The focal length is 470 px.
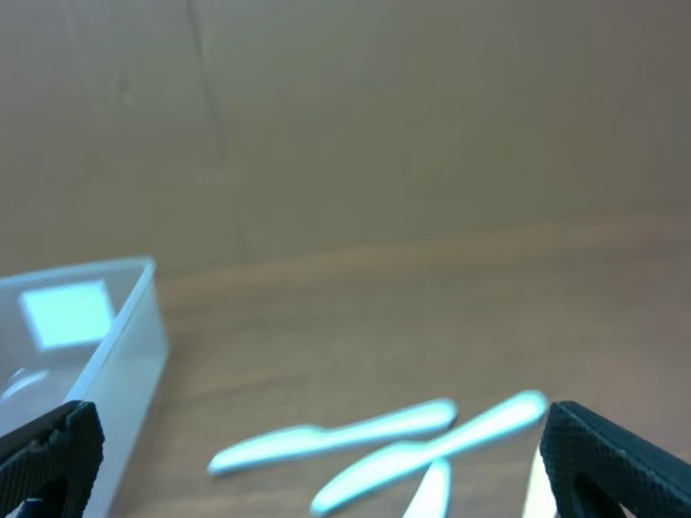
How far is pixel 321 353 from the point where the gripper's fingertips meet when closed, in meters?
0.340

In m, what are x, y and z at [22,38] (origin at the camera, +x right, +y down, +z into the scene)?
(-0.364, -0.249, 0.497)

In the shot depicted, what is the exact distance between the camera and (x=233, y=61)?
1.718 feet

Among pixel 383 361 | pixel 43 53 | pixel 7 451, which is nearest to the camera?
pixel 7 451

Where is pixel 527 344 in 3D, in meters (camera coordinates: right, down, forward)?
(0.155, 0.073, 0.410)

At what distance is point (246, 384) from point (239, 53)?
14.35 inches

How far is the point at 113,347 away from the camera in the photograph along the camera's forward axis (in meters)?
0.307

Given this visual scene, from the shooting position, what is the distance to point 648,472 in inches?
2.71

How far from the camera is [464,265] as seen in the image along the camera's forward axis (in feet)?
1.807

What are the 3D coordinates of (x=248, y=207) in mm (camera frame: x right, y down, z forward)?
(-127, -67, 602)

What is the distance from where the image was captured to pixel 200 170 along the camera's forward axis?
57.7 cm

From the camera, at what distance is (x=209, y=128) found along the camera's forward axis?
0.555m

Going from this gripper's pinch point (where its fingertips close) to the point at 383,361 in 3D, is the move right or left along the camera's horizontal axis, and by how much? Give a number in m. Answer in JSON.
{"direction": "right", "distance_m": 0.039}

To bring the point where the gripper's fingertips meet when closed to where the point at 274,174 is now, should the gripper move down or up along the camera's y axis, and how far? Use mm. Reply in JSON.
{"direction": "up", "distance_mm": 141}

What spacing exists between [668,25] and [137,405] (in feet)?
2.206

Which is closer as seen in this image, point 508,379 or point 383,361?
point 508,379

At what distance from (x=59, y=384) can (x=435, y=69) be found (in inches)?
20.41

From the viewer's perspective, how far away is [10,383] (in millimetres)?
435

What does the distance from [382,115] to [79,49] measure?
35.5cm

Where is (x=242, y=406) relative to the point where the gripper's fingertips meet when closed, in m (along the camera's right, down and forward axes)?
(-0.078, 0.086, 0.282)

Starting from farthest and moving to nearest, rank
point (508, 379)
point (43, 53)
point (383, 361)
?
point (43, 53) → point (383, 361) → point (508, 379)

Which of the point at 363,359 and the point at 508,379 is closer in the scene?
the point at 508,379

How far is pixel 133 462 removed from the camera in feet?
1.096

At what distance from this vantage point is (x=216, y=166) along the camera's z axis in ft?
1.887

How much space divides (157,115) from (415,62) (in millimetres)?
309

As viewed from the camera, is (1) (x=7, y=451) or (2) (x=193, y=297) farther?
(2) (x=193, y=297)

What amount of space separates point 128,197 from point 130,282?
8.03 inches
